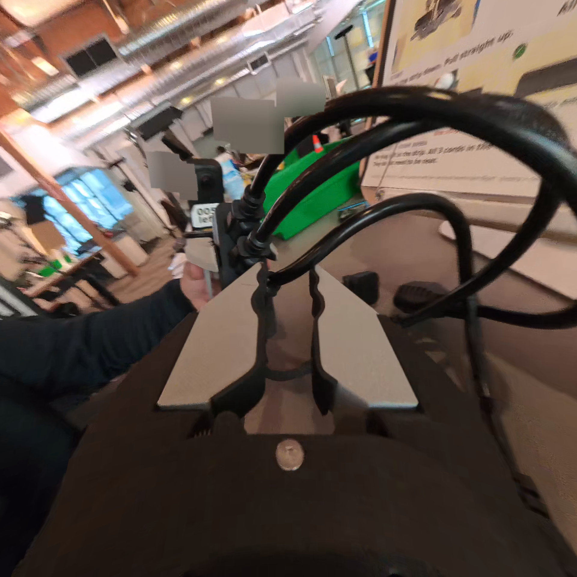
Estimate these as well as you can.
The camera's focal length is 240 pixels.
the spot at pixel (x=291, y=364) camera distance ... 248 millimetres
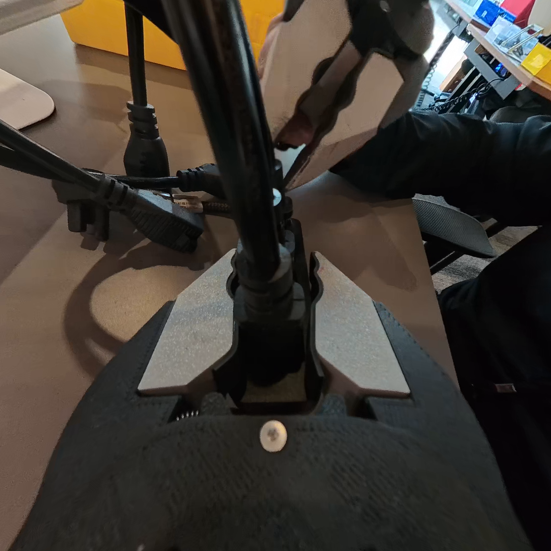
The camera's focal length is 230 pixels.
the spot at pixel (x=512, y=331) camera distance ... 254 millimetres
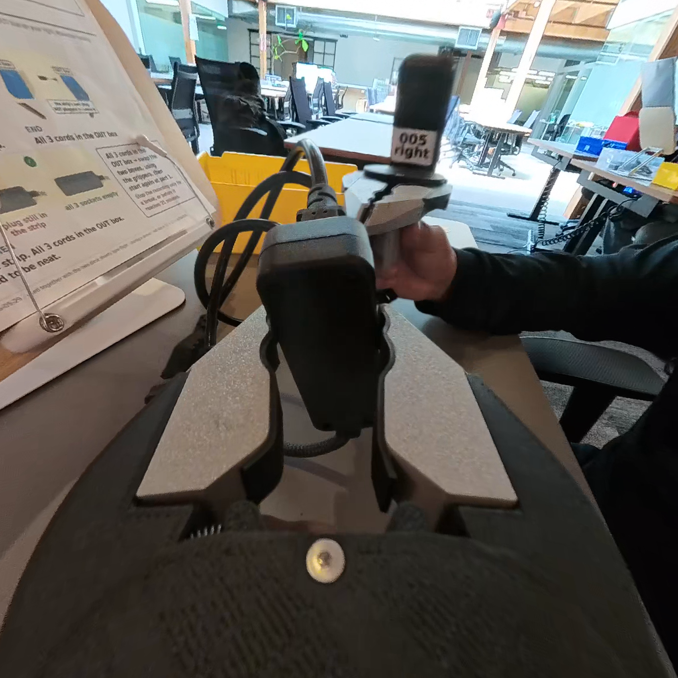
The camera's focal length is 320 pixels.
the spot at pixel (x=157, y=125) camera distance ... 323 millimetres
